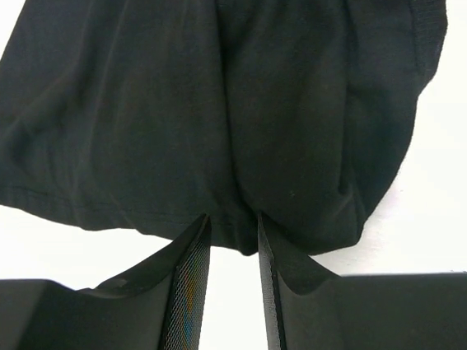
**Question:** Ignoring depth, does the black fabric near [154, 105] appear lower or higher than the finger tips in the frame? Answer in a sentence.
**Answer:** In the frame, the black fabric near [154, 105] appears higher than the finger tips.

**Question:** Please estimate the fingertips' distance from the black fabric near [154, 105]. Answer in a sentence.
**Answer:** The distance from the fingertips to the black fabric near [154, 105] is 7.2 cm.

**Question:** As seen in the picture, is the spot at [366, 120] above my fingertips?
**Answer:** Yes.

